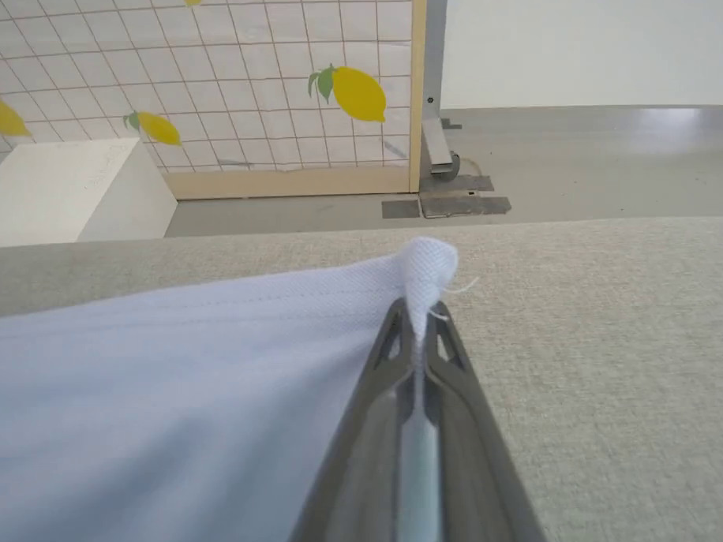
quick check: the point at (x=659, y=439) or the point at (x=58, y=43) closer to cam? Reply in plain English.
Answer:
It's the point at (x=659, y=439).
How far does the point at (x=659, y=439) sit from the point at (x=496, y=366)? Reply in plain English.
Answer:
Close to 6 centimetres.
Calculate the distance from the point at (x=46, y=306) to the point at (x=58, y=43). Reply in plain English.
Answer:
About 58 centimetres, straight-line.
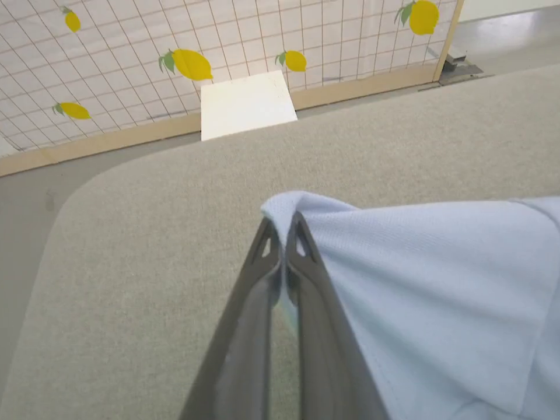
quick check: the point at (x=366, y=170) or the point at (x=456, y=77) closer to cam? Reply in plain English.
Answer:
It's the point at (x=366, y=170).
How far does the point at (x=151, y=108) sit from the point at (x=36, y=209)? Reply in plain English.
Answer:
Close to 45 centimetres.
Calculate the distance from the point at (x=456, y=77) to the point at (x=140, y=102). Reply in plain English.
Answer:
About 95 centimetres, straight-line.
